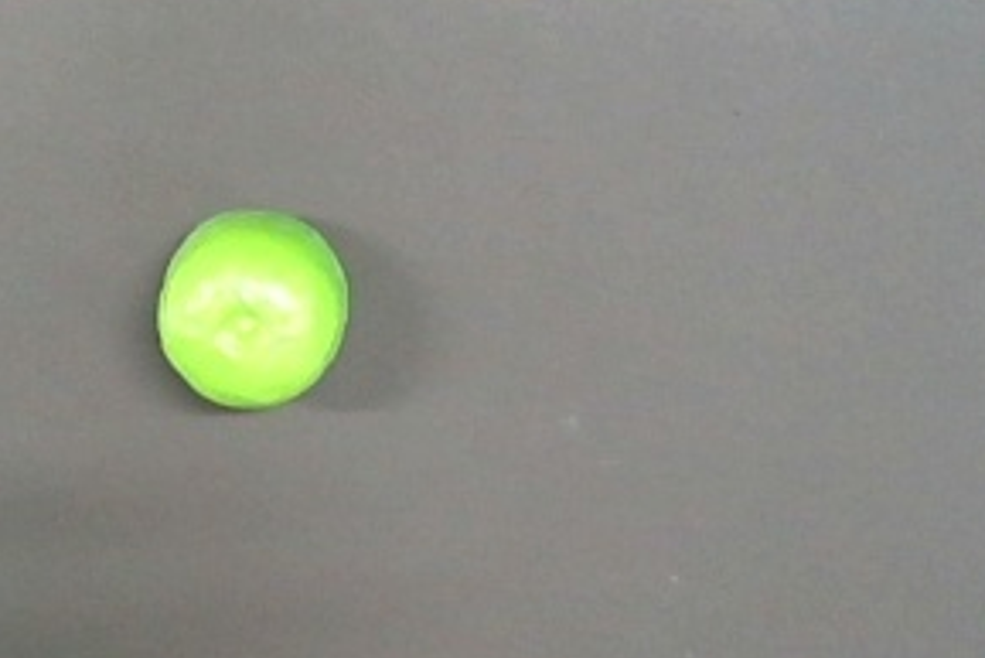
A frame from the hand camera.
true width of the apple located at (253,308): 75 mm
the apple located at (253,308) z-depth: 501 mm
